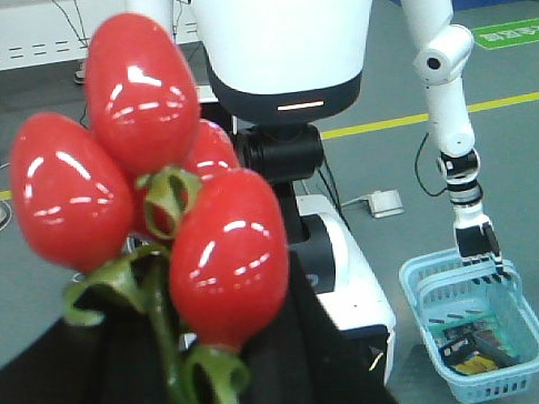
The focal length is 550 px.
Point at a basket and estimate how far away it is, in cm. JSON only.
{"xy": [449, 295], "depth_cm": 147.2}
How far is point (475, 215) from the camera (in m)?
1.18
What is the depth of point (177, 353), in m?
0.09
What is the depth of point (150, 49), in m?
0.10
